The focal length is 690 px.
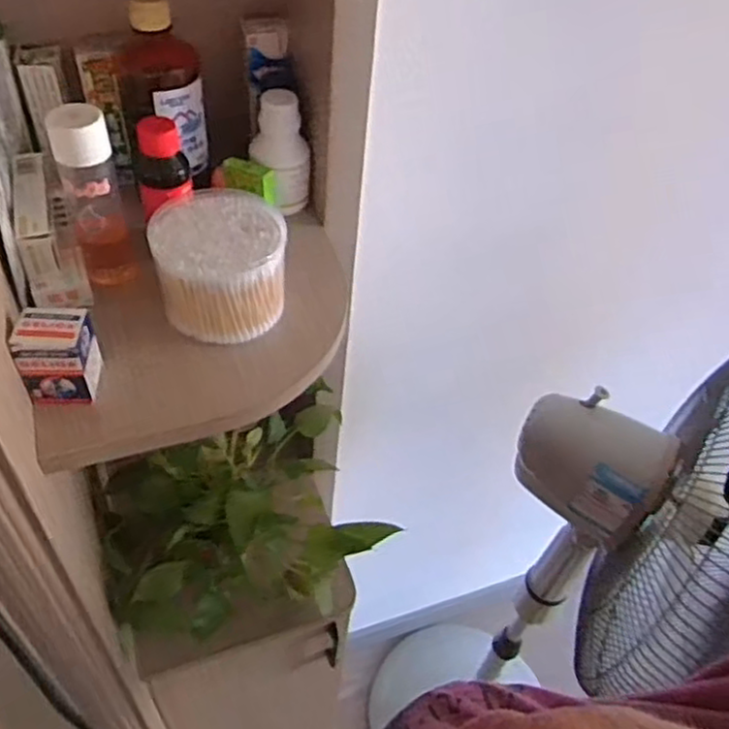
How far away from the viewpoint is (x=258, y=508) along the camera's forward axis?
0.69m

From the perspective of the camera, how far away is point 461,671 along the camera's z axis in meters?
1.44

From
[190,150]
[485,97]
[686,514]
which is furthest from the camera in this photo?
[485,97]

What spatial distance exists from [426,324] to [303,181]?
685 mm

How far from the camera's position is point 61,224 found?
1.868ft

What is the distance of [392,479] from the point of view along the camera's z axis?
145.5 cm

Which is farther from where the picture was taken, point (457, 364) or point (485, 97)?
point (457, 364)

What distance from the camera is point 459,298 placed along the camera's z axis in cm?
123.3

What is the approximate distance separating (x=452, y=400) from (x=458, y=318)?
17.4cm

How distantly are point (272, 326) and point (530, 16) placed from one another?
60.5 cm

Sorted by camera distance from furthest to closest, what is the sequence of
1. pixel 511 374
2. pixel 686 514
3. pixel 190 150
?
pixel 511 374 > pixel 686 514 > pixel 190 150

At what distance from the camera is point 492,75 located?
0.96m

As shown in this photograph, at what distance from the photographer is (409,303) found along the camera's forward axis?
4.235 ft

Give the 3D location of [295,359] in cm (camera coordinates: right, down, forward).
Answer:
(-5.4, -0.4, 53.8)

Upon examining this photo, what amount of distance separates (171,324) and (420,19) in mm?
680

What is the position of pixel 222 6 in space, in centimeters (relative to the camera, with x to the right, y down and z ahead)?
(-13.2, -33.2, 63.8)

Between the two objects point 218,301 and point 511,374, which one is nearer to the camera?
point 218,301

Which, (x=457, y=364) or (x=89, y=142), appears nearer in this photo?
(x=89, y=142)

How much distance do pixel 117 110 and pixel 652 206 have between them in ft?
2.17

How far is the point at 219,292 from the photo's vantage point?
498mm

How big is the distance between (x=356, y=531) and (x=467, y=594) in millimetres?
847

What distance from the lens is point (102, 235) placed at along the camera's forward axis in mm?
527

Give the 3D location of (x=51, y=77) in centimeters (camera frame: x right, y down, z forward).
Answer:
(-26.3, -24.2, 57.8)
